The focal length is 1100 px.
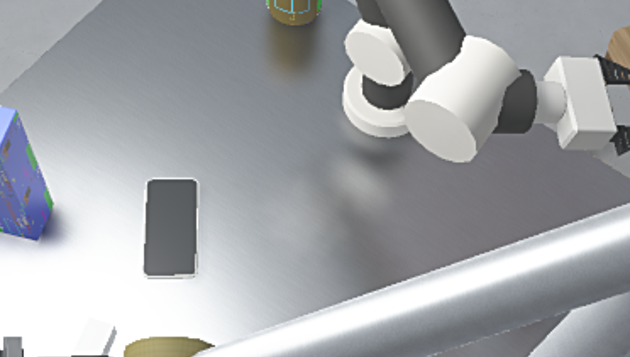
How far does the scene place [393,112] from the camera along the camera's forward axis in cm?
152.1

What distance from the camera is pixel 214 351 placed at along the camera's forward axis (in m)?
0.789

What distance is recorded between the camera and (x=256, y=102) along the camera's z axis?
1.564 meters

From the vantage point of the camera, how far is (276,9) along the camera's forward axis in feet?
5.273

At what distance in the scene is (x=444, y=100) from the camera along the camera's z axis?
1.108 metres

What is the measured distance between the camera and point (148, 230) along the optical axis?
4.761 ft

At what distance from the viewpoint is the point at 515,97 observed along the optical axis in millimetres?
1141

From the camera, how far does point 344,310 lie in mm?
752

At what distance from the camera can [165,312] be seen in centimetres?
140.4
